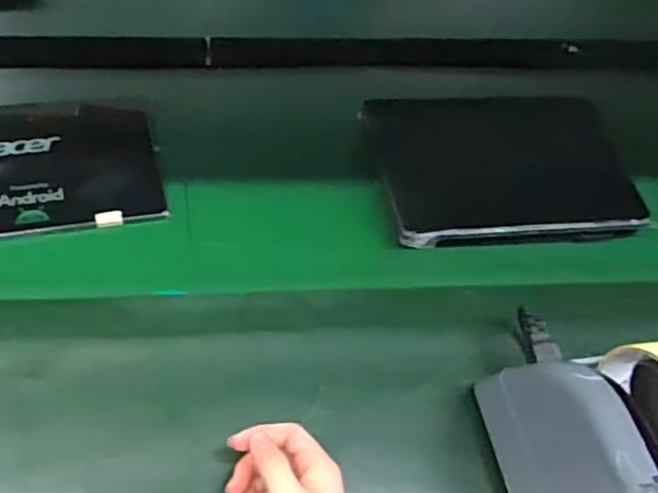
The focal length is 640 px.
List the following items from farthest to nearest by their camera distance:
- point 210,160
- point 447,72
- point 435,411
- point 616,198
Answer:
point 447,72 → point 616,198 → point 210,160 → point 435,411

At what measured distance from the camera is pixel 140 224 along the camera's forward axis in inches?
22.91

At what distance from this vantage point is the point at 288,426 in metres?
0.46

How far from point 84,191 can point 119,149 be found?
0.06m

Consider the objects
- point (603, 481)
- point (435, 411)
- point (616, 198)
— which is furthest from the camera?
point (616, 198)

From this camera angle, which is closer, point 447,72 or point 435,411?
point 435,411

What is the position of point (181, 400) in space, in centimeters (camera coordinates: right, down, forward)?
(-12.2, 12.7, 50.3)

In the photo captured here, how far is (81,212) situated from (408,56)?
15.64 inches

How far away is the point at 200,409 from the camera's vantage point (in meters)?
0.50

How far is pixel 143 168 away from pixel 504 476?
0.42 metres

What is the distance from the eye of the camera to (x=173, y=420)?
1.625ft

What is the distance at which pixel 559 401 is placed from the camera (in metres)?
0.46

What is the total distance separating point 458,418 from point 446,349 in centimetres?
6.4

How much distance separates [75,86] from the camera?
2.241 feet

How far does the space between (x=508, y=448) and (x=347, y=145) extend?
0.34 metres

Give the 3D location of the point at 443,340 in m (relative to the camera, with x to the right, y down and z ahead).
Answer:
(0.095, 0.086, 0.595)

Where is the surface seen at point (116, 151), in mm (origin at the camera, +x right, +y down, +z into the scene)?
(-214, -95, 614)

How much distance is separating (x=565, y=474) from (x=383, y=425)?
13.2 cm

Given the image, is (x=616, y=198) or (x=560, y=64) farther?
(x=560, y=64)

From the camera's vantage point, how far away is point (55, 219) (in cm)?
55.7

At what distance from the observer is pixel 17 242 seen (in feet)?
1.75

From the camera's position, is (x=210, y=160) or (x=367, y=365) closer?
(x=367, y=365)

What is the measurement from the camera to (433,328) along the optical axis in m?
0.60
